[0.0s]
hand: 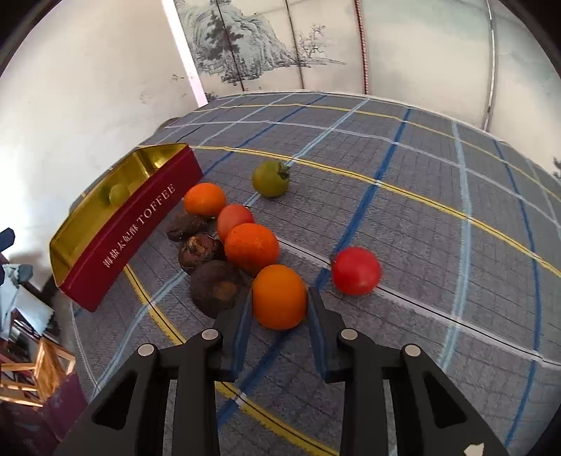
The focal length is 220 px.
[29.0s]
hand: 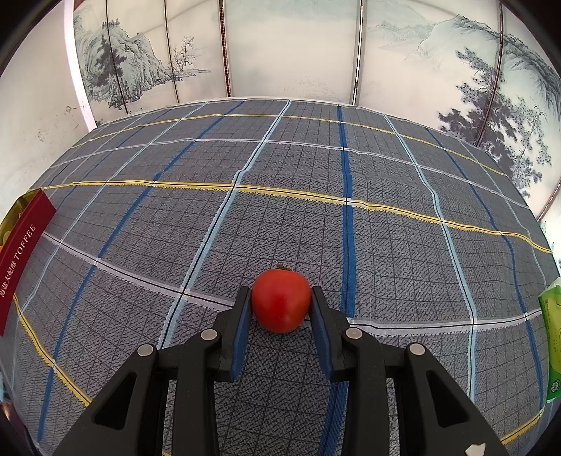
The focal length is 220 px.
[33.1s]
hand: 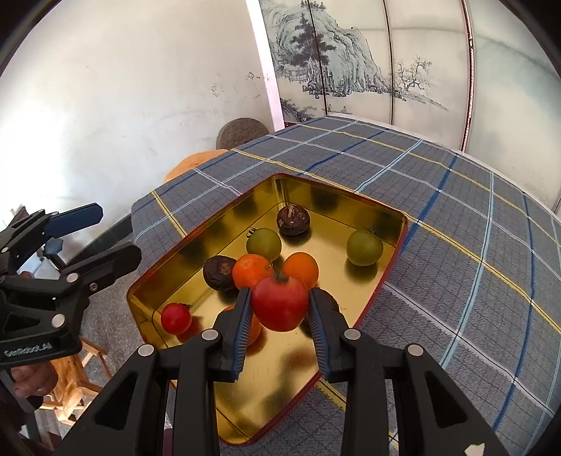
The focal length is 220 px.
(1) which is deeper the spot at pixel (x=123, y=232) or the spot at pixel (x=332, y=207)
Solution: the spot at pixel (x=123, y=232)
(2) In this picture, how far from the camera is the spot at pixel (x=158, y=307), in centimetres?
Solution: approximately 20.7 centimetres
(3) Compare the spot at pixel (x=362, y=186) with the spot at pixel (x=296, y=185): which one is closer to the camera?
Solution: the spot at pixel (x=296, y=185)
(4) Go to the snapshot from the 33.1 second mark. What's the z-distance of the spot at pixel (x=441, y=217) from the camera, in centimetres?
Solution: approximately 23.7 centimetres
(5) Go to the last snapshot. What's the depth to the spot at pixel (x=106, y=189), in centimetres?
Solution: approximately 118.3 centimetres
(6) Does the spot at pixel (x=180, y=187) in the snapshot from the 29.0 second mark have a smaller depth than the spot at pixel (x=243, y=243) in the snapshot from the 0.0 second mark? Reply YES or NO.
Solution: NO
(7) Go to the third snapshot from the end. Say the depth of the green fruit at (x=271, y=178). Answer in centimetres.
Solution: approximately 19.1 centimetres
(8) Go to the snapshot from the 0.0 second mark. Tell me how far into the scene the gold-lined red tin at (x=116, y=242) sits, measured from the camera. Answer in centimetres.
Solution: approximately 17.9 centimetres
